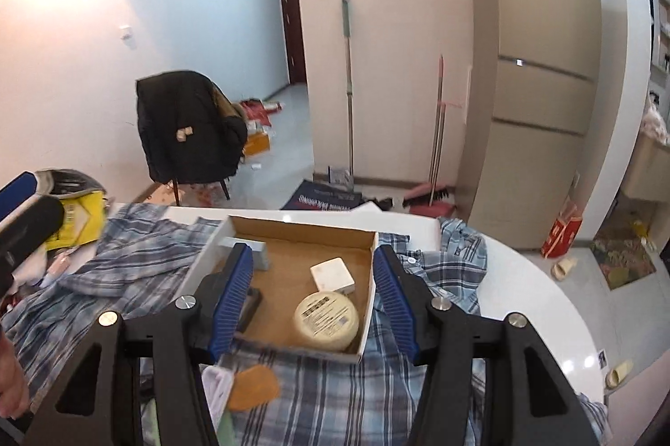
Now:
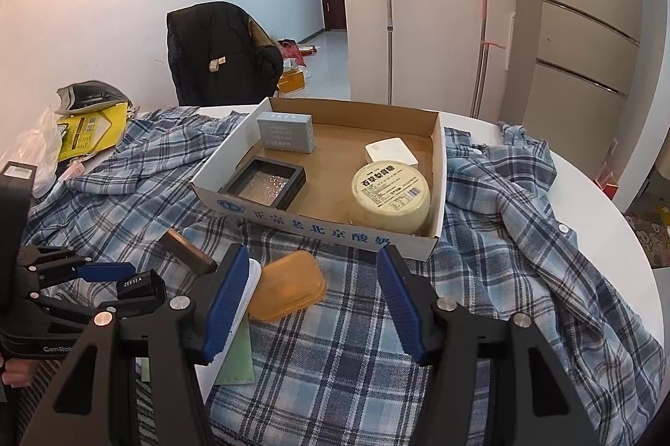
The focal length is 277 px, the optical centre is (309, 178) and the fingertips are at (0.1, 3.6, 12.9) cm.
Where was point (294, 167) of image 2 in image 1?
[252, 289]
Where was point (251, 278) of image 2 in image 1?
[227, 384]
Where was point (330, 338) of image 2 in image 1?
[287, 420]
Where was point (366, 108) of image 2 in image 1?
[313, 229]
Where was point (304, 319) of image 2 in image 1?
[267, 408]
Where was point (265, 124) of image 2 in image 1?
[227, 248]
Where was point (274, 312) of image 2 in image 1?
[246, 404]
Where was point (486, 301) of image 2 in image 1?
[403, 394]
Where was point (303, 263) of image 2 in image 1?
[262, 374]
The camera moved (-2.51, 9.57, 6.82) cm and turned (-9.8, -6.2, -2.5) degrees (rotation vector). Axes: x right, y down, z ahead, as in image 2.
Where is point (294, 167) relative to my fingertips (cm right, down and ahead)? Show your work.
In image 1: (252, 289)
Lens distortion: too large to triangulate
Estimated depth: about 29.8 cm
Right of the camera = (x - centre x) * depth / focal length = (294 - 309) * 29.8 / 277 = -1.6 cm
Down from the camera = (y - centre y) * depth / focal length = (167 - 178) * 29.8 / 277 = -1.2 cm
Offset = (right, down, depth) - fingertips = (-1.6, -1.2, 29.8) - (0.1, 3.6, 12.9) = (-1.7, -4.8, 16.9) cm
Is that point where the fingertips would close? no
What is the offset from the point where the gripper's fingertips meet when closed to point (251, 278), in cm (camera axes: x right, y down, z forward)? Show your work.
In image 1: (227, 384)
Lens distortion: too large to triangulate
Estimated depth: about 18.9 cm
Right of the camera: about -4.2 cm
Down from the camera: about 7.3 cm
Offset = (right, down, depth) - fingertips = (-4.2, 7.3, 18.9) - (0.1, 3.6, 12.9) = (-4.3, 3.7, 6.0) cm
Is that point where the fingertips would close? no
